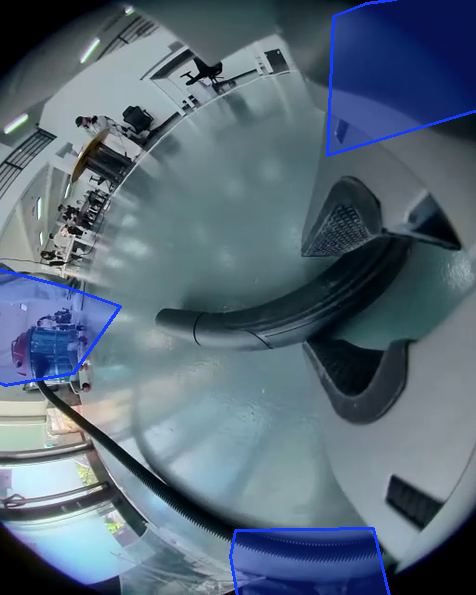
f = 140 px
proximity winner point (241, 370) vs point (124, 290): Point (241, 370)
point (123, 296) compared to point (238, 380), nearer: Point (238, 380)
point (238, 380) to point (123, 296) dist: 387 millimeters
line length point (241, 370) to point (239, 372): 5 millimeters
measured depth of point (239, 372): 165 millimeters
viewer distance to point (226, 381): 170 millimeters
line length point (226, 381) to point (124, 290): 381 millimeters
